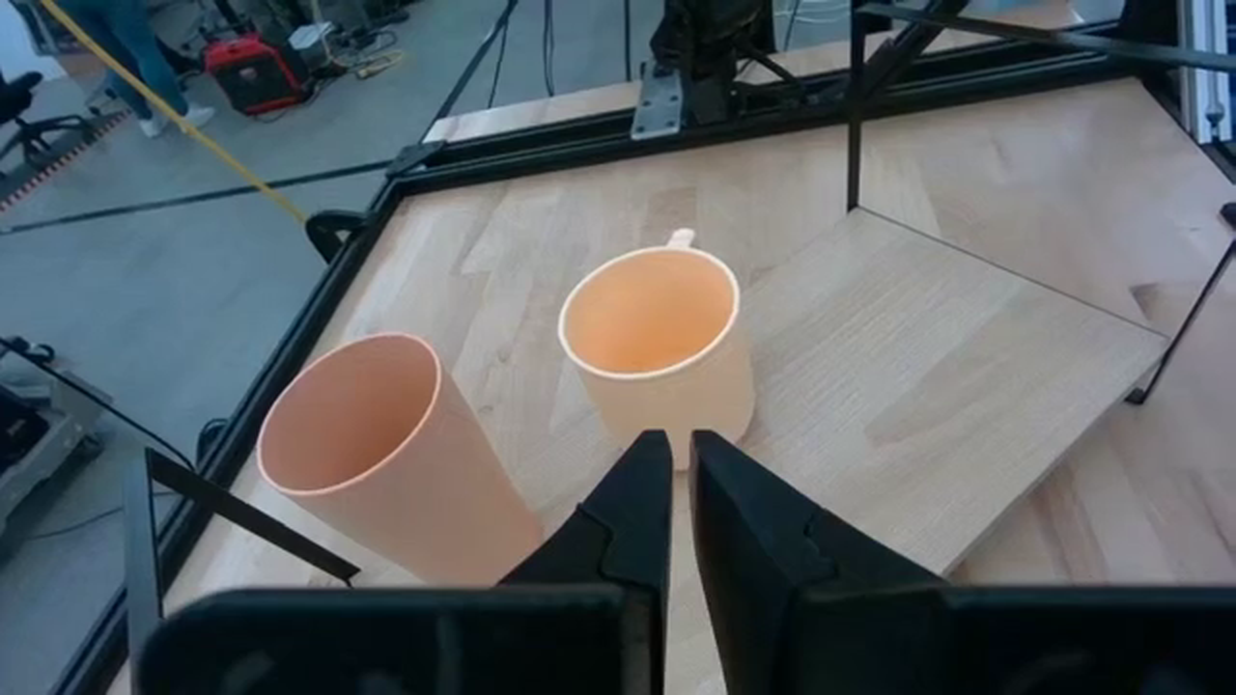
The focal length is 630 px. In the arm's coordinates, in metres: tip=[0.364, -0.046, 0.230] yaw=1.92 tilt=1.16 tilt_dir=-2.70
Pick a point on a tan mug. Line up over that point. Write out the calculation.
Tan mug: pixel (649, 334)
Where the gripper would land: below the image
Error right in the image ≈ -0.026 m
Error up in the image ≈ 0.187 m
Image right, in the arm's axes = (cos(yaw), sin(yaw)) = (cos(1.92), sin(1.92)) = (-0.342, 0.940)
Image up, in the arm's axes = (-sin(yaw), cos(yaw)) = (-0.940, -0.342)
Move = error right × image right + error up × image up = -0.026 × (-0.342, 0.940) + 0.187 × (-0.940, -0.342) = (-0.167, -0.088) m
Goal = tip + move = (0.364, -0.046) + (-0.167, -0.088) = (0.197, -0.134) m
Distance to move = √((-0.167)² + (-0.088)²) = 0.189 m
Lined up already (within 0.02 m)? 0.189 ≥ 0.02, so no
